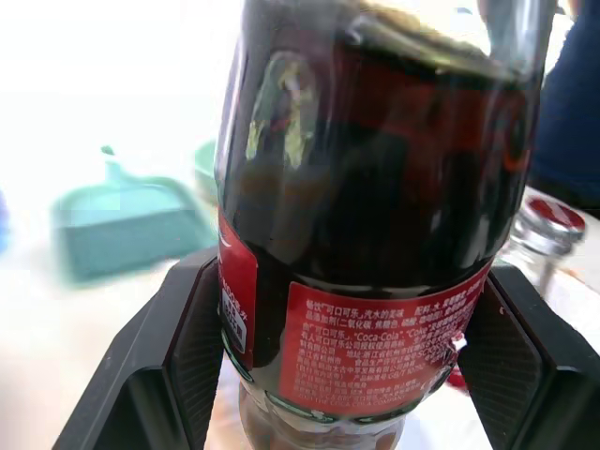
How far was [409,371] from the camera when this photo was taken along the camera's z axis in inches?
2.50

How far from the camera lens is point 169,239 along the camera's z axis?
0.40 meters

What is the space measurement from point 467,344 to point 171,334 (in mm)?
60

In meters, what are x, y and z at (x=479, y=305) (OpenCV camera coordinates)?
(0.036, 0.016, 0.074)

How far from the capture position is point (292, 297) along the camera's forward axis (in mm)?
57

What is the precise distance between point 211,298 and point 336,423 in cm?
3.4

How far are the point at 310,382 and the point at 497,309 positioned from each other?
3.8cm

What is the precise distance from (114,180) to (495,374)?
1.612ft

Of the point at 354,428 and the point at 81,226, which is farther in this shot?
the point at 81,226

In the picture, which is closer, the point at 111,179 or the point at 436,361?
the point at 436,361

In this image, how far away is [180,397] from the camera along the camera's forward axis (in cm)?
6.2

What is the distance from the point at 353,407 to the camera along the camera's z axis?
65 mm

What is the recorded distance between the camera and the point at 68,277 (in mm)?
346

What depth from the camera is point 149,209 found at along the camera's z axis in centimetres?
43.0

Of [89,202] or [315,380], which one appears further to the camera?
[89,202]

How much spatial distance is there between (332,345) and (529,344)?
0.03 m

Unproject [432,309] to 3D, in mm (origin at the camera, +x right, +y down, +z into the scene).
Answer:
(21, 13, 58)

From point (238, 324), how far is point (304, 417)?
2.2cm

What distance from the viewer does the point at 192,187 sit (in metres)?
0.49

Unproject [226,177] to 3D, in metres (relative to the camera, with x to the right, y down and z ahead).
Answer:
(-0.012, -0.008, 0.061)

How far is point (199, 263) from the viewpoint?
3.07 inches
